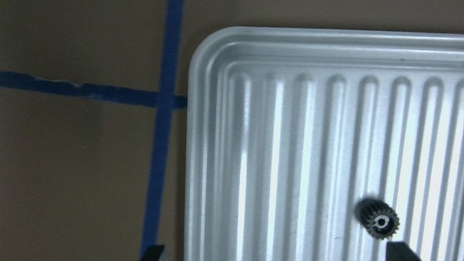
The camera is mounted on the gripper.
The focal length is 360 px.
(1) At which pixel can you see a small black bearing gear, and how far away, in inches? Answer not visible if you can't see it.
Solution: (378, 219), 9 inches
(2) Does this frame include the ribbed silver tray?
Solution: yes
